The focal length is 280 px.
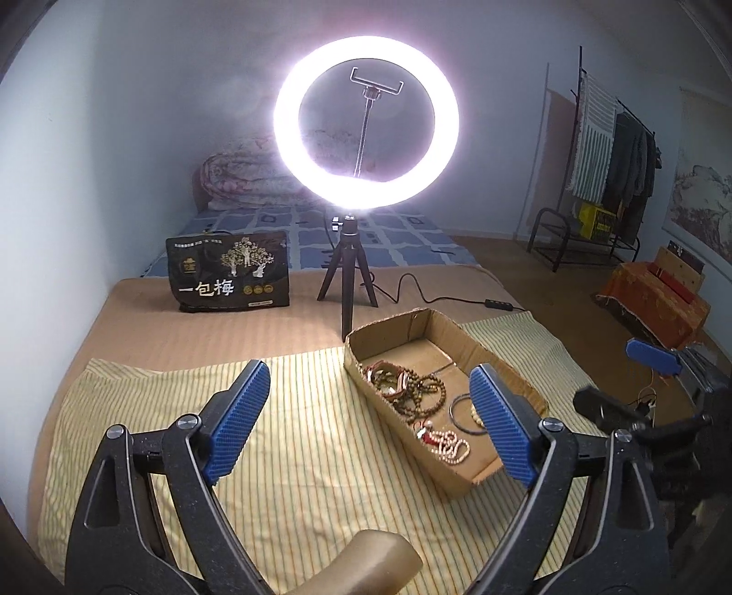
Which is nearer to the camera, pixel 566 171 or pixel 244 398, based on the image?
pixel 244 398

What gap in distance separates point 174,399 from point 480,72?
222.2cm

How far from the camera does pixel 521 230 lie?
83.26 inches

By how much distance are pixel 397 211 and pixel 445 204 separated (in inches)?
31.78

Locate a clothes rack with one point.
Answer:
[609, 151]

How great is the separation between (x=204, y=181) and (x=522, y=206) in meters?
2.217

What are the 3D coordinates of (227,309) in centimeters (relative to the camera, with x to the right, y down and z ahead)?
(-27.1, 3.9, 50.0)

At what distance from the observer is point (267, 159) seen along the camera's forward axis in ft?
3.311

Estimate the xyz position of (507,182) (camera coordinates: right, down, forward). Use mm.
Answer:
(1076, -824, 1873)

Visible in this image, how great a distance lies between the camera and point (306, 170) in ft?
1.239

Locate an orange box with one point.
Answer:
(654,302)

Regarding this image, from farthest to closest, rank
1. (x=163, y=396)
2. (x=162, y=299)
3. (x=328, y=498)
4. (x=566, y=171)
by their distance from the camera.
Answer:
(x=566, y=171) > (x=162, y=299) > (x=163, y=396) > (x=328, y=498)

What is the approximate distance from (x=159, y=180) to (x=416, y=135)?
806mm

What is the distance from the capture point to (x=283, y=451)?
0.284m

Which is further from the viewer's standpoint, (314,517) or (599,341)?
(599,341)

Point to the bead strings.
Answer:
[412, 389]

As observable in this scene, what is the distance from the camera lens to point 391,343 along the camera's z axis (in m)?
0.449

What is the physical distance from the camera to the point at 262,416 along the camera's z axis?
0.324 metres

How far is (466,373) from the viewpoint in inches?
16.24

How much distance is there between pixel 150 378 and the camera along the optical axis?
323mm
